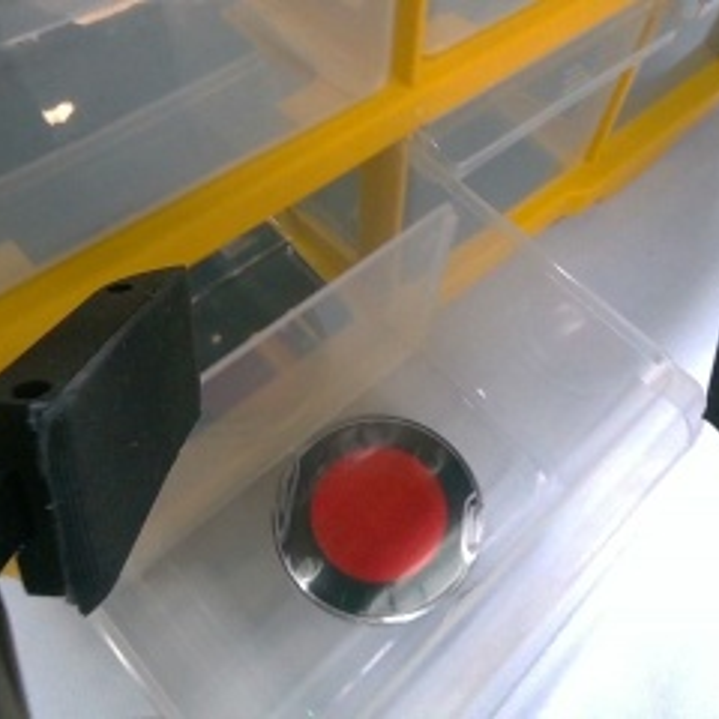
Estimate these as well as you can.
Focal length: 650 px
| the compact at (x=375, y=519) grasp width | 2.4 in. |
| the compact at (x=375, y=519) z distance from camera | 7.6 in. |
